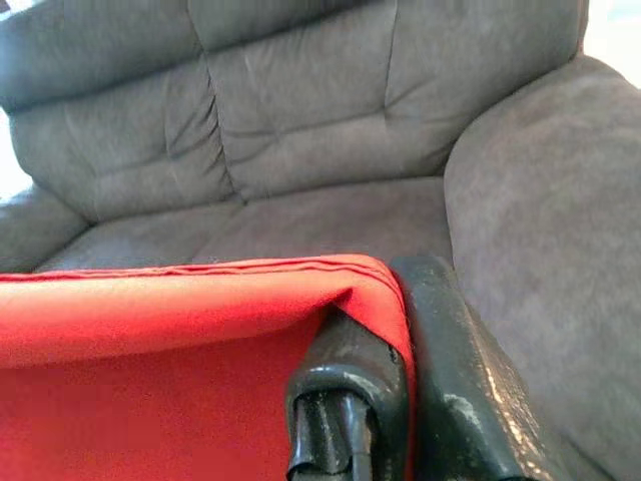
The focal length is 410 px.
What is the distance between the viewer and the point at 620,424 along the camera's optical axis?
0.240 metres

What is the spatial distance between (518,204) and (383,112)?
375mm

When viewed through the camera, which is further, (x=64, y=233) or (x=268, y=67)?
(x=64, y=233)

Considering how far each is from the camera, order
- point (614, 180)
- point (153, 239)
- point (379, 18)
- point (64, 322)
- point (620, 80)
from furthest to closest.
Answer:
point (153, 239)
point (379, 18)
point (620, 80)
point (614, 180)
point (64, 322)

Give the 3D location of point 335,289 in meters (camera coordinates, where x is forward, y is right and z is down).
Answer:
(0.066, 0.003, 0.009)

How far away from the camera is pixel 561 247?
33.7cm

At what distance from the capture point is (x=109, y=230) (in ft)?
3.104

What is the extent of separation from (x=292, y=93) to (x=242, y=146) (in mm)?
166

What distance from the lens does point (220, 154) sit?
90.3cm

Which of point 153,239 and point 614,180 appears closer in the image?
point 614,180

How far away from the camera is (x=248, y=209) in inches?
33.49

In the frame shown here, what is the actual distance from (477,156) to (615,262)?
304mm

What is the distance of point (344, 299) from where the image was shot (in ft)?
0.215

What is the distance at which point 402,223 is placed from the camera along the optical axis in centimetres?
60.7

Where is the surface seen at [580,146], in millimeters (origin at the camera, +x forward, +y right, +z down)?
(435, 284, -96)

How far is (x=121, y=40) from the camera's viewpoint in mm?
857

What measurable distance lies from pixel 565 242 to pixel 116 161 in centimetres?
95.4

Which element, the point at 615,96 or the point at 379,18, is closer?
the point at 615,96

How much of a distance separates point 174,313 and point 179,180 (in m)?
0.923

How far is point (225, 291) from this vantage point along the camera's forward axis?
0.068m

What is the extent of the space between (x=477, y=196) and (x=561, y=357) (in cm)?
26.1

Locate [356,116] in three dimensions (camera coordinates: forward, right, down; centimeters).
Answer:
(74.9, 6.9, -22.0)

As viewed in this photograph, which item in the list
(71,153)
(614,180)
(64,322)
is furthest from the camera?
(71,153)
